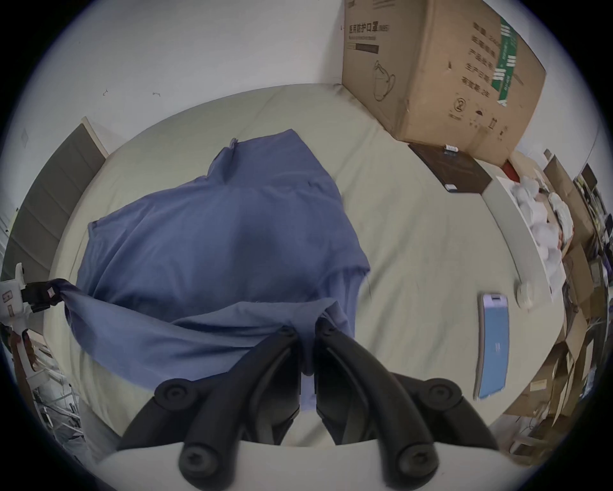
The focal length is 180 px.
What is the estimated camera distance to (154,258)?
217mm

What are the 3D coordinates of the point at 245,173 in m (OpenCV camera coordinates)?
(-0.106, -0.127, 0.291)

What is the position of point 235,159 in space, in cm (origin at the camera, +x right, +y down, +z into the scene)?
(-14.0, -16.9, 31.3)

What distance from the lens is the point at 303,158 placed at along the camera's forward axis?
0.303 m

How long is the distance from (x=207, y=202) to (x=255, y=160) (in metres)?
0.119

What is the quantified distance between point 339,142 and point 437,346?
1.266 feet

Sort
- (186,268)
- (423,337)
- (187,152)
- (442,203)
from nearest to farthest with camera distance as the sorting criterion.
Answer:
(423,337) → (186,268) → (442,203) → (187,152)

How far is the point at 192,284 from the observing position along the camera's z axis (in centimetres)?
20.0

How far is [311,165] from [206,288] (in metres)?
0.249

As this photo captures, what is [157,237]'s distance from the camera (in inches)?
9.29

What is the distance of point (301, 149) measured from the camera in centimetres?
31.7

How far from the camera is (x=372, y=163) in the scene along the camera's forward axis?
0.298 metres

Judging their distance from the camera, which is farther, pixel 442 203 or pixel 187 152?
pixel 187 152

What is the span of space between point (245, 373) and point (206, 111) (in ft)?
2.746

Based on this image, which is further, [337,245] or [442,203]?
[442,203]

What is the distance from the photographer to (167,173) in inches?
12.60

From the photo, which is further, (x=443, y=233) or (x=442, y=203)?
(x=442, y=203)

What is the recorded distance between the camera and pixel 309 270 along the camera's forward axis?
0.674 ft

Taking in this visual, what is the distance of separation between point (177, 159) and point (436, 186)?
58.7 cm

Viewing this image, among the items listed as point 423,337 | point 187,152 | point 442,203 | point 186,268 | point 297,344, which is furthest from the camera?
point 187,152

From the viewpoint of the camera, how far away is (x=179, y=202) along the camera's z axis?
26.9 cm

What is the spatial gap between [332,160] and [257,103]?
447 mm

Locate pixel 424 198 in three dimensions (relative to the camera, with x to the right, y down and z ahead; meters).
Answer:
(0.199, -0.081, 0.259)
